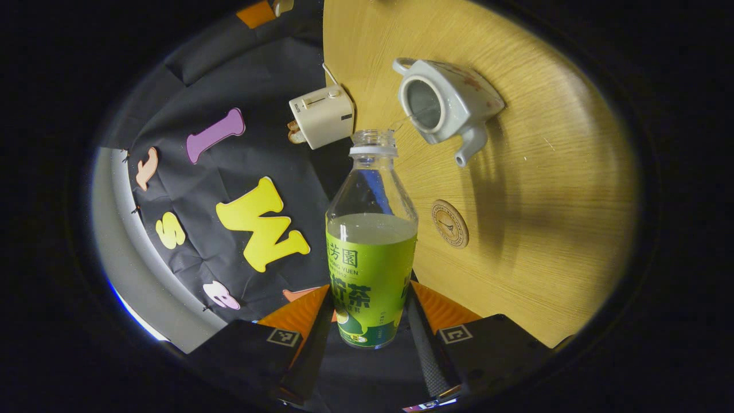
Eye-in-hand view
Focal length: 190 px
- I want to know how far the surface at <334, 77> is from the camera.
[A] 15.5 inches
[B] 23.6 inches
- [A] 15.5 inches
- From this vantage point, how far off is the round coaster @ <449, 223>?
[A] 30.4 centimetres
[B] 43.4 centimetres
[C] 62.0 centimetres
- [A] 30.4 centimetres
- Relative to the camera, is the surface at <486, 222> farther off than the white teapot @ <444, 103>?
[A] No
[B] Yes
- [B] Yes
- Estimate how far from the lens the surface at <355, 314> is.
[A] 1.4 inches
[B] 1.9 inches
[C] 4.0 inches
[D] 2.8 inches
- [C] 4.0 inches
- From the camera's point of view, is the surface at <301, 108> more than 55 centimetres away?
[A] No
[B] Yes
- [A] No
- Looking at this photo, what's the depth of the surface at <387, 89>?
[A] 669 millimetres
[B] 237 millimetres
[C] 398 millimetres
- [B] 237 millimetres
